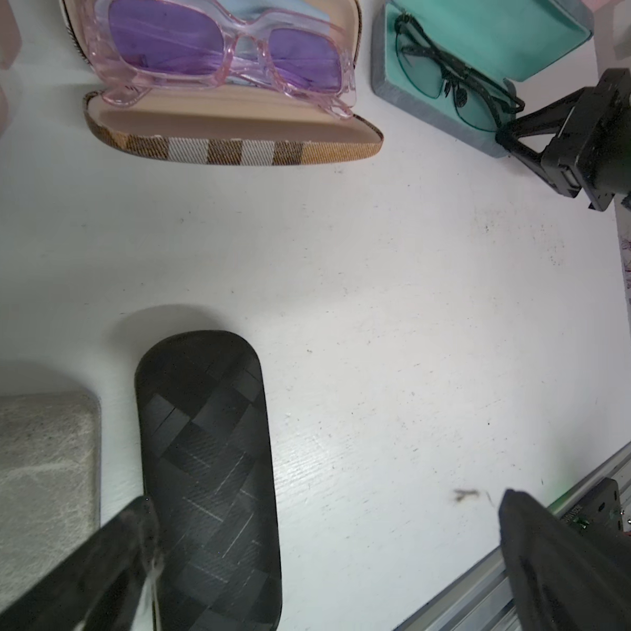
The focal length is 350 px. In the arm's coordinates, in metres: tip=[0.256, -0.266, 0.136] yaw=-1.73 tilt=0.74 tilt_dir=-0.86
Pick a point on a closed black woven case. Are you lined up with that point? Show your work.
Closed black woven case: pixel (205, 465)
Going straight down, the gripper lands at: (240, 433)
Offset right in the picture ≈ -0.016 m
Offset up in the picture ≈ -0.013 m
Picture right, in the arm's axes = (cos(yaw), sin(yaw)) = (cos(-1.73), sin(-1.73)) = (-0.159, -0.987)
Picture up, in the arm's axes = (-sin(yaw), cos(yaw)) = (0.987, -0.159)
Move = offset right × picture right + offset up × picture up = -0.016 × (-0.159, -0.987) + (-0.013) × (0.987, -0.159) = (-0.010, 0.018) m
Target = tip + move = (0.256, -0.266) + (-0.010, 0.018) = (0.246, -0.248) m
Length of the move = √((-0.010)² + 0.018²) = 0.021 m
Lined up (within 0.02 m)? 0.021 ≥ 0.02, so no
